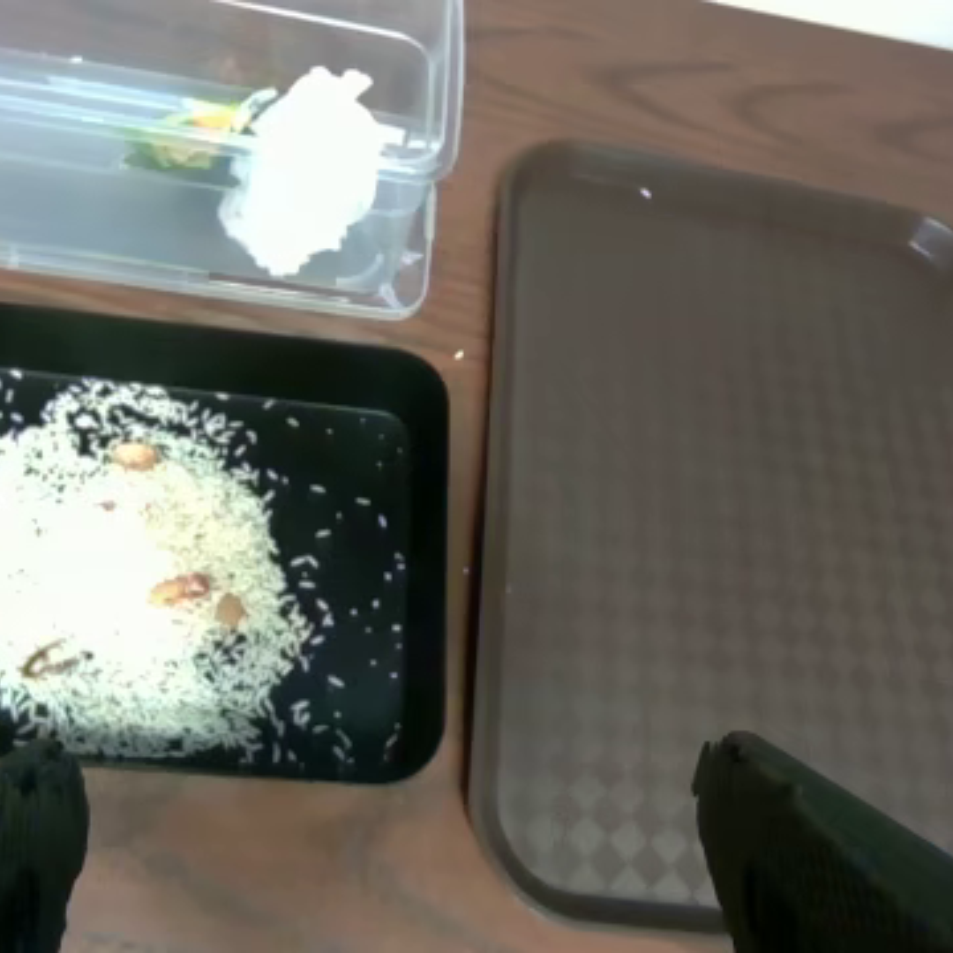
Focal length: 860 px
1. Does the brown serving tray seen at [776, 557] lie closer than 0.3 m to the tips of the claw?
no
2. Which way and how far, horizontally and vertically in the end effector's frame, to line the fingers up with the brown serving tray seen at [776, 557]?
right: 0.190 m; down: 0.145 m
